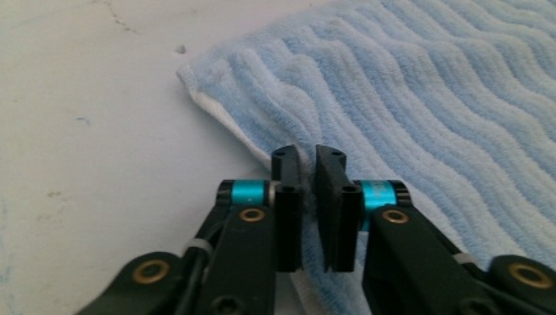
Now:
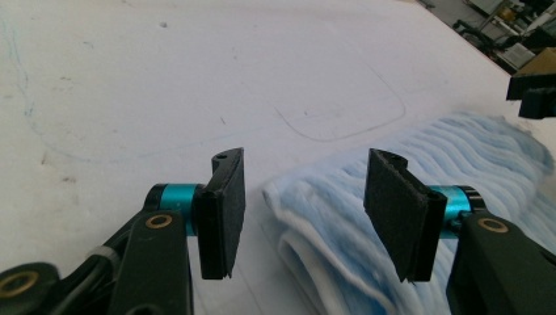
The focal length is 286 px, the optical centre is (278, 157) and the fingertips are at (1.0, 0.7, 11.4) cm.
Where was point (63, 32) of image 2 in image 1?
[52, 110]
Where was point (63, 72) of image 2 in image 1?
[51, 184]
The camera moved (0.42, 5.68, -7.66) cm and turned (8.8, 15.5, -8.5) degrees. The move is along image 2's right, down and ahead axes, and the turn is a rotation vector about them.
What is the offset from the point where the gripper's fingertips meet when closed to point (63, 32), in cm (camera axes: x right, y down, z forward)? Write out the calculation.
Match in image 1: (52, 110)
Lens distortion: small
Without the rotation = (52, 110) rotated by (-8.8, -15.5, 8.5) degrees = (-92, 98)
Parallax in x = -92 - 63 = -155 px
Pixels from centre = -92 - 278 = -370 px
Depth = (focal length * move right - pixels from centre * move ahead) / parallax = (286 * 0.42 - (-370) * (-7.66)) / (-155) = (120.12 - 2834.2) / (-155) = -2714.08 / (-155) = 17.5 cm
Right of the camera ≈ -13.3 cm
Down from the camera ≈ -7.8 cm
From the fingertips = (right, down, depth) - fingertips = (-13.3, -7.8, 17.5) - (1.0, 0.7, 11.4) = (-14.3, -8.5, 6.1) cm
Is that point where the fingertips would close? no
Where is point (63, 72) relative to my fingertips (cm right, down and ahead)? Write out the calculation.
Match in image 1: (51, 184)
Lens distortion: small
Without the rotation = (51, 184) rotated by (-8.8, -15.5, 8.5) degrees = (-129, 193)
Parallax in x = -129 - 63 = -192 px
Pixels from centre = -129 - 278 = -407 px
Depth = (focal length * move right - pixels from centre * move ahead) / parallax = (286 * 0.42 - (-407) * (-7.66)) / (-192) = (120.12 - 3117.62) / (-192) = -2997.5 / (-192) = 15.6 cm
Right of the camera ≈ -11.9 cm
Down from the camera ≈ -4.7 cm
From the fingertips = (right, down, depth) - fingertips = (-11.9, -4.7, 15.6) - (1.0, 0.7, 11.4) = (-12.9, -5.4, 4.2) cm
Is that point where the fingertips would close? no
